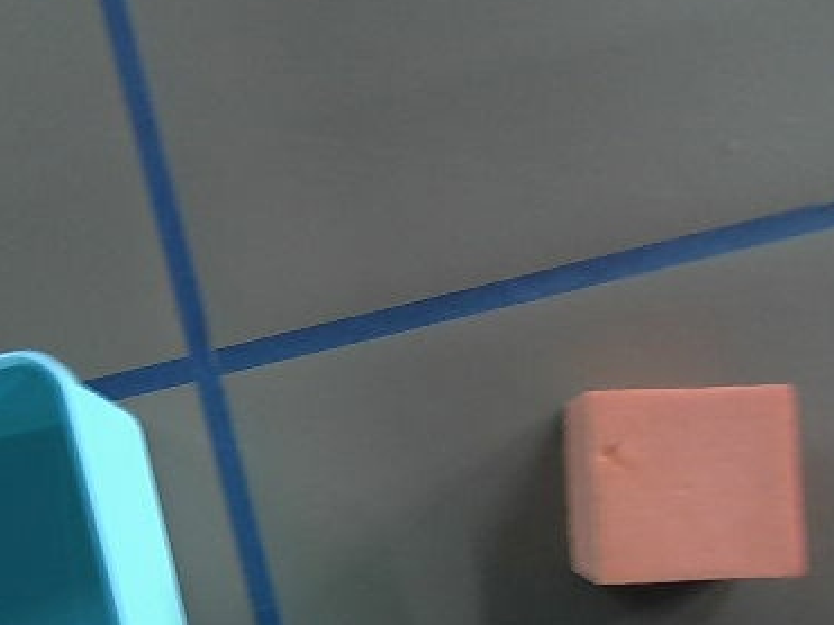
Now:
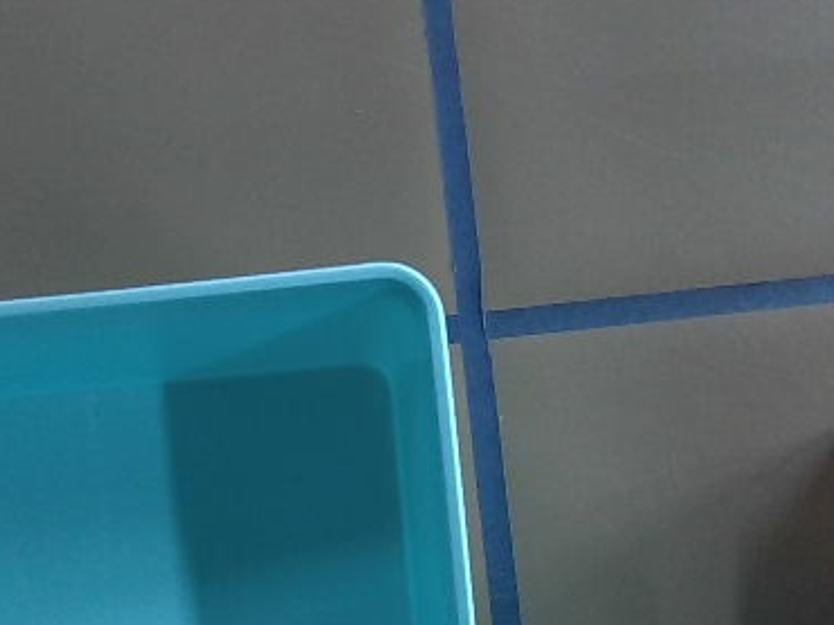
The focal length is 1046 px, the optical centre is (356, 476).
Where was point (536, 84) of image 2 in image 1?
[233, 137]
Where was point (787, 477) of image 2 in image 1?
[510, 468]
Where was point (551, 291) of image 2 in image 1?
[272, 326]
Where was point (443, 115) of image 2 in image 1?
[153, 178]
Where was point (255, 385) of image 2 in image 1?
[15, 448]
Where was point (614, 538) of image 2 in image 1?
[358, 544]
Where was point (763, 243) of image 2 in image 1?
[461, 255]
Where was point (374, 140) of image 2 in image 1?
[93, 210]
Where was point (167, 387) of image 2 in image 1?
out of view
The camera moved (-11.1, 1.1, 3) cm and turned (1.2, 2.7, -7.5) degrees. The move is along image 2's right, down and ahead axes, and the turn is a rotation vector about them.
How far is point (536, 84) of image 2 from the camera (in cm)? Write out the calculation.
Same point in image 1: (233, 137)
Lens distortion: small
Without the rotation = (233, 137) rotated by (-1.2, -2.7, 7.5) degrees = (228, 143)
Shift in x = 228 - 536 = -308 px
Pixels from centre = 228 - 356 = -128 px
Depth = (focal length · move right - pixels from centre · move ahead) / shift = (1046 · (-11.1) - (-128) · 3) / (-308) = (-11610.6 - (-384)) / (-308) = -11226.6 / (-308) = 36.5 cm
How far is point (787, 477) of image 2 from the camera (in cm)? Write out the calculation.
Same point in image 1: (510, 468)
Lens distortion: small
Without the rotation = (510, 468) rotated by (-1.2, -2.7, 7.5) degrees = (458, 507)
Shift in x = 458 - 787 = -329 px
Pixels from centre = 458 - 356 = 102 px
Depth = (focal length · move right - pixels from centre · move ahead) / shift = (1046 · (-11.1) - 102 · 3) / (-329) = (-11610.6 - 306) / (-329) = -11916.6 / (-329) = 36.2 cm
